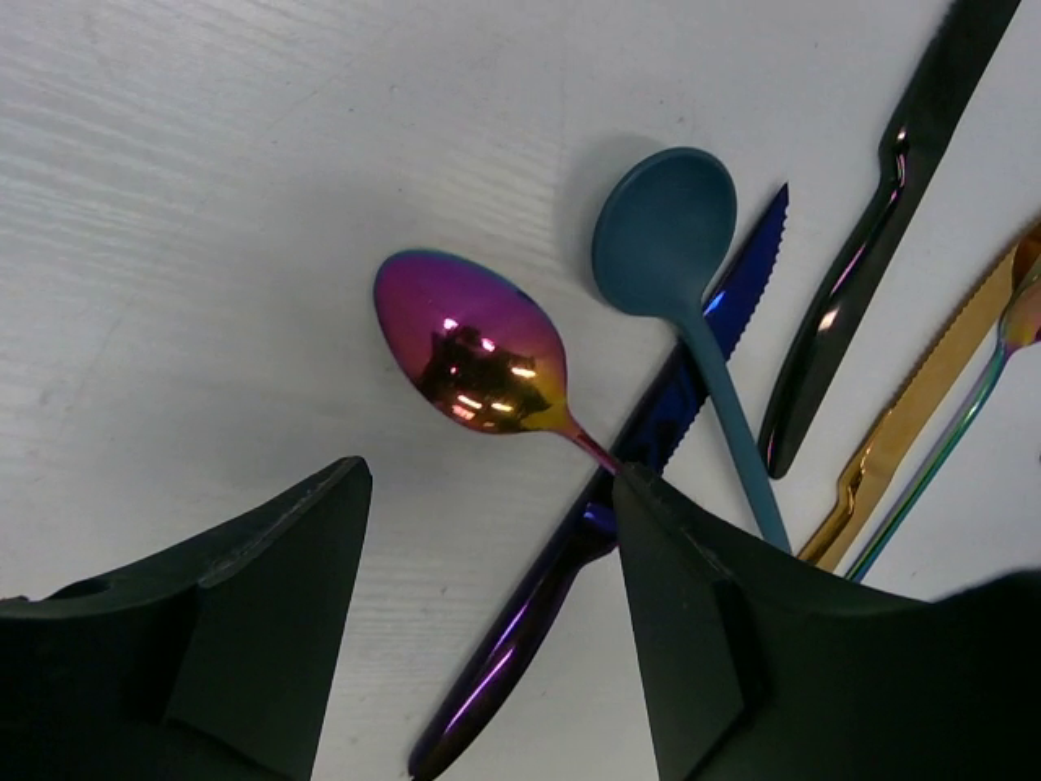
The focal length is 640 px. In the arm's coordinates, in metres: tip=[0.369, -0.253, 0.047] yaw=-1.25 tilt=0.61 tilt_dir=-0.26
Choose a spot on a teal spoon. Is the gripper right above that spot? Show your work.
Teal spoon: at (666, 228)
Spot straight below the gripper: (462, 434)
Offset right in the picture ≈ 0.048 m
Offset up in the picture ≈ 0.053 m
Picture right, in the arm's axes = (cos(yaw), sin(yaw)) = (cos(-1.25), sin(-1.25)) = (0.315, -0.949)
Picture up, in the arm's axes = (-sin(yaw), cos(yaw)) = (0.949, 0.315)
Move = offset right · picture right + offset up · picture up = 0.048 · (0.315, -0.949) + 0.053 · (0.949, 0.315) = (0.065, -0.029) m
New position = tip + move = (0.369, -0.253) + (0.065, -0.029) = (0.434, -0.282) m
Length of the move = √(0.065² + (-0.029)²) = 0.071 m
Lined up (within 0.02 m)? 0.071 ≥ 0.02, so no
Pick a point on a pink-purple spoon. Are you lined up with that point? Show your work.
Pink-purple spoon: at (474, 363)
Spot straight below the gripper: (462, 434)
Offset right in the picture ≈ 0.000 m
Offset up in the picture ≈ 0.024 m
Picture right, in the arm's axes = (cos(yaw), sin(yaw)) = (cos(-1.25), sin(-1.25)) = (0.315, -0.949)
Picture up, in the arm's axes = (-sin(yaw), cos(yaw)) = (0.949, 0.315)
Move = offset right · picture right + offset up · picture up = 0.000 · (0.315, -0.949) + 0.024 · (0.949, 0.315) = (0.023, 0.008) m
New position = tip + move = (0.369, -0.253) + (0.023, 0.008) = (0.392, -0.245) m
Length of the move = √(0.023² + 0.008²) = 0.024 m
Lined up (within 0.02 m)? 0.024 ≥ 0.02, so no
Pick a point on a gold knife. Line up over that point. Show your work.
Gold knife: at (927, 409)
Spot straight below the gripper: (462, 434)
Offset right in the picture ≈ 0.166 m
Offset up in the picture ≈ -0.012 m (measured parallel to the ground, though from here the point appears above the landing spot)
Picture right, in the arm's axes = (cos(yaw), sin(yaw)) = (cos(-1.25), sin(-1.25)) = (0.315, -0.949)
Picture up, in the arm's axes = (-sin(yaw), cos(yaw)) = (0.949, 0.315)
Move = offset right · picture right + offset up · picture up = 0.166 · (0.315, -0.949) + (-0.012) · (0.949, 0.315) = (0.041, -0.161) m
New position = tip + move = (0.369, -0.253) + (0.041, -0.161) = (0.410, -0.414) m
Length of the move = √(0.041² + (-0.161)²) = 0.166 m
Already lined up (within 0.02 m)? 0.166 ≥ 0.02, so no
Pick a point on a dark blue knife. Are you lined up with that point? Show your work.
Dark blue knife: at (659, 415)
Spot straight below the gripper: (462, 434)
Offset right in the picture ≈ 0.058 m
Offset up in the picture ≈ 0.000 m
Picture right, in the arm's axes = (cos(yaw), sin(yaw)) = (cos(-1.25), sin(-1.25)) = (0.315, -0.949)
Picture up, in the arm's axes = (-sin(yaw), cos(yaw)) = (0.949, 0.315)
Move = offset right · picture right + offset up · picture up = 0.058 · (0.315, -0.949) + 0.000 · (0.949, 0.315) = (0.018, -0.055) m
New position = tip + move = (0.369, -0.253) + (0.018, -0.055) = (0.387, -0.308) m
Length of the move = √(0.018² + (-0.055)²) = 0.058 m
Lined up (within 0.02 m)? 0.058 ≥ 0.02, so no
